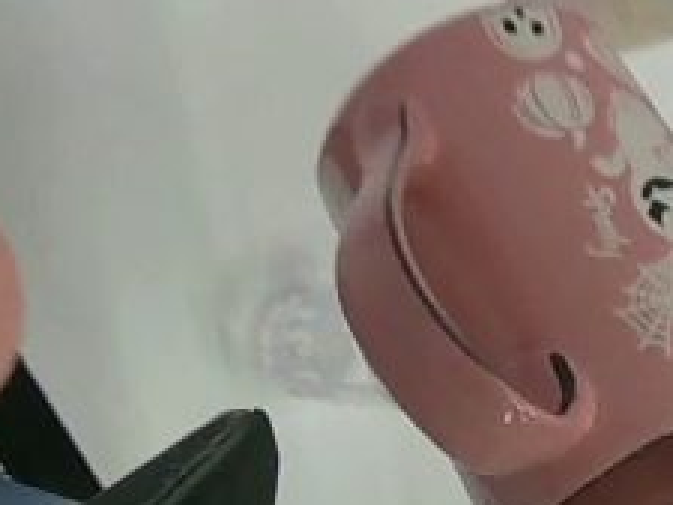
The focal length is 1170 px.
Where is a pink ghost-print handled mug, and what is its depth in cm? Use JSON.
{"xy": [557, 300], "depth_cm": 23.5}
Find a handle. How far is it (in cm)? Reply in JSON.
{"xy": [456, 401], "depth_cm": 21.6}
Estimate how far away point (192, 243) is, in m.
0.479
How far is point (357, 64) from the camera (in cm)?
56.2
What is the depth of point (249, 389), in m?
0.496
